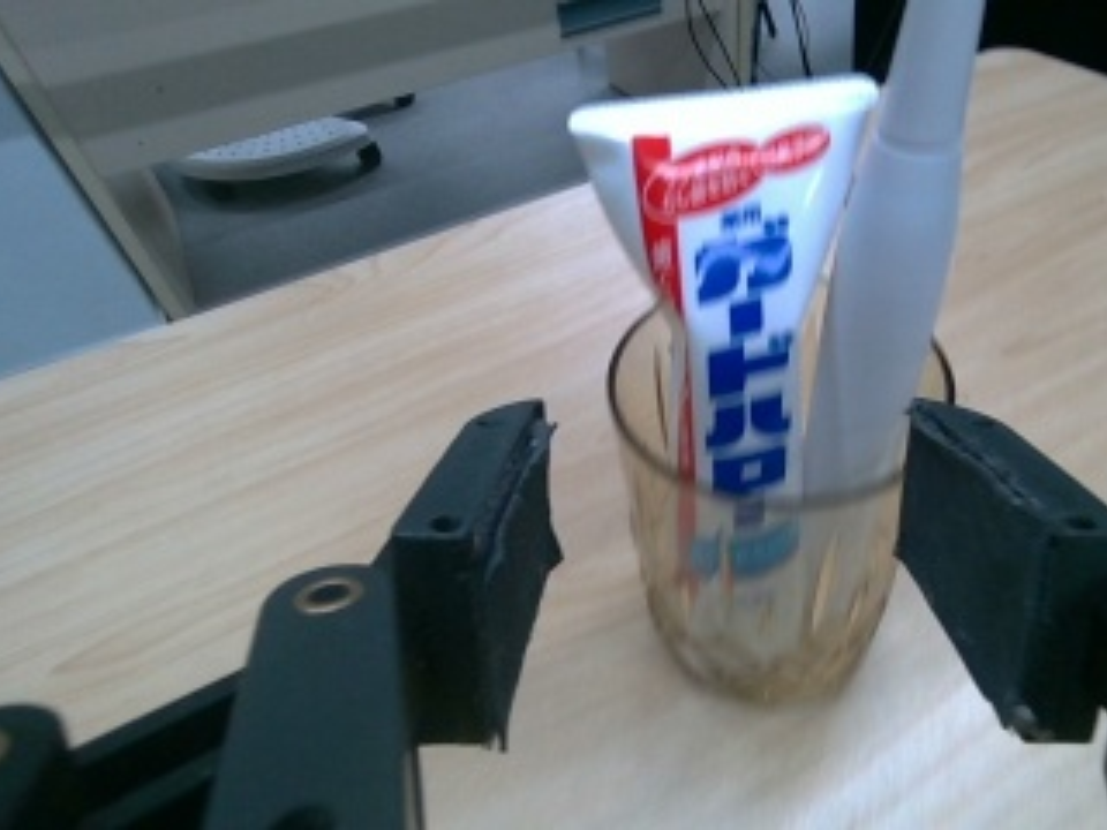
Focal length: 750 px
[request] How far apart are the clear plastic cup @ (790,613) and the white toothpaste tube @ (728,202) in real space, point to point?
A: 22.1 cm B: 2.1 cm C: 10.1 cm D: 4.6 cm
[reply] C
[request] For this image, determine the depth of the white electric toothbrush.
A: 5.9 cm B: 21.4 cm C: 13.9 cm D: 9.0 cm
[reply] C
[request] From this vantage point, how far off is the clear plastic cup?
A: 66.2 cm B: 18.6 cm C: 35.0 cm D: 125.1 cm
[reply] B
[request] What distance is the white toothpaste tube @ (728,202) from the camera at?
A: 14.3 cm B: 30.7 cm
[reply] A
